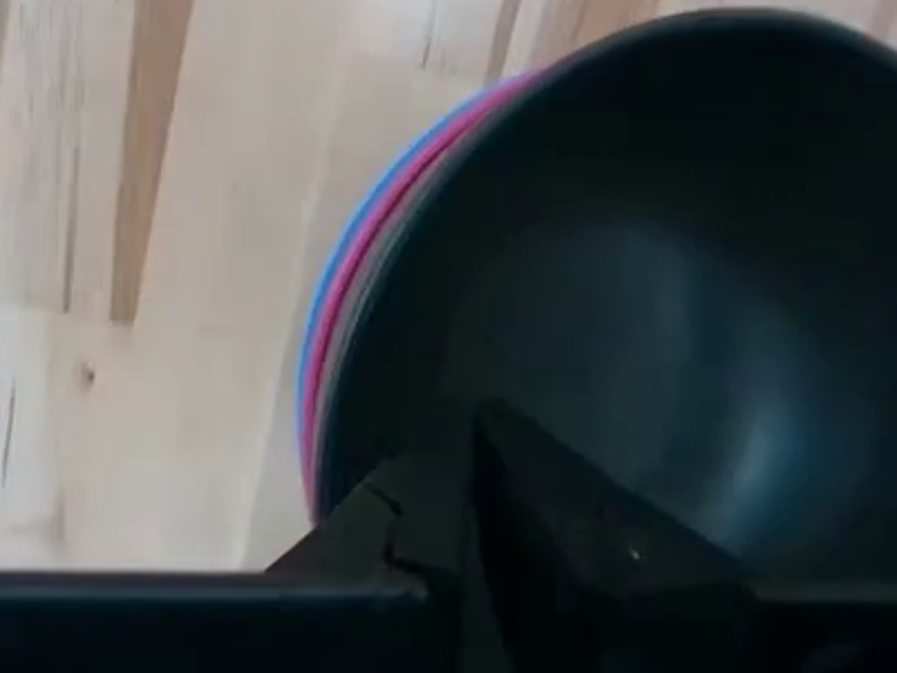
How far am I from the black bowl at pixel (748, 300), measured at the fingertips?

around 8.6 cm

